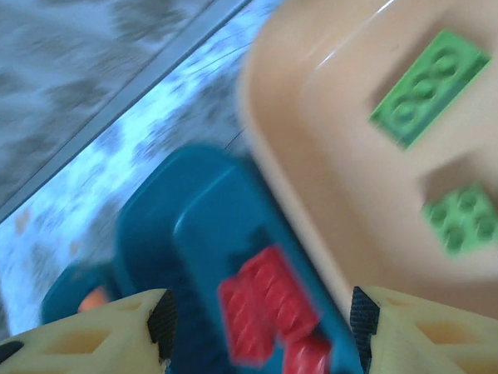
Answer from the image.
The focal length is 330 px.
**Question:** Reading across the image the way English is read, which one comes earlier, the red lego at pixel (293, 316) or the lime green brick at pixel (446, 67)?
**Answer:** the red lego

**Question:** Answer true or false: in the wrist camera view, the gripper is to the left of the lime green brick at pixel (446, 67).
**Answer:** true

